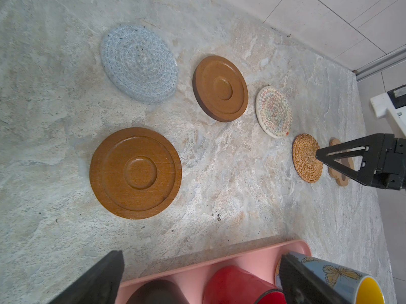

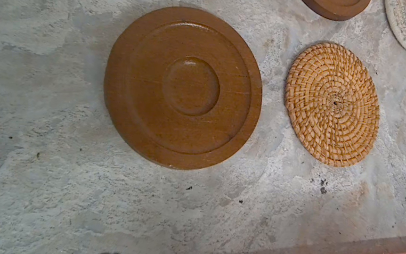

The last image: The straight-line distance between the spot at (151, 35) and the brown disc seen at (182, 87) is 3.9 cm.
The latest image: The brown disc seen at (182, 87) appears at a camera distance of 23.0 cm.
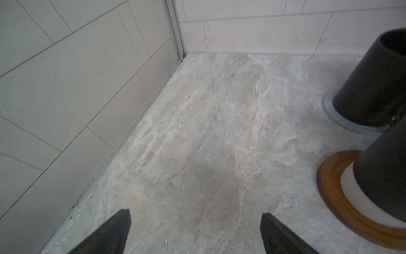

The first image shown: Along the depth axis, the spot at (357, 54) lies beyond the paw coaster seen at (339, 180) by 13.5 cm.
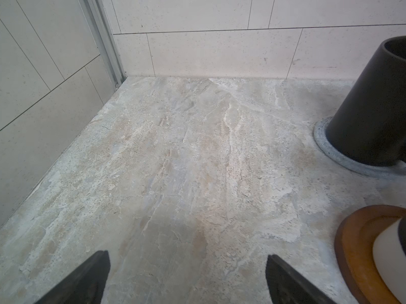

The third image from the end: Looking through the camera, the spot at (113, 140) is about 22.1 cm away.
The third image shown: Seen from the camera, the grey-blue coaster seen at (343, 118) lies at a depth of 24.3 cm.
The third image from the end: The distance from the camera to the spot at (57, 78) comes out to 21.6 cm.
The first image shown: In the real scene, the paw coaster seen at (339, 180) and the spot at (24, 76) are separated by 61.2 cm, point to point.
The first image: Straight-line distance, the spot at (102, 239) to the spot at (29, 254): 6.3 cm.
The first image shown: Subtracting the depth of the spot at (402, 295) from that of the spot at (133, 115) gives -25.3 cm.
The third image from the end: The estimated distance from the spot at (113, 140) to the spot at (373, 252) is 23.1 cm.
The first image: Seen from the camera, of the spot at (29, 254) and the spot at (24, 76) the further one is the spot at (24, 76).
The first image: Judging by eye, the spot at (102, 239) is 19.3 cm from the camera.
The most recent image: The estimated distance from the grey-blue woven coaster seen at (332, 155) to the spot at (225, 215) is 15.7 cm.
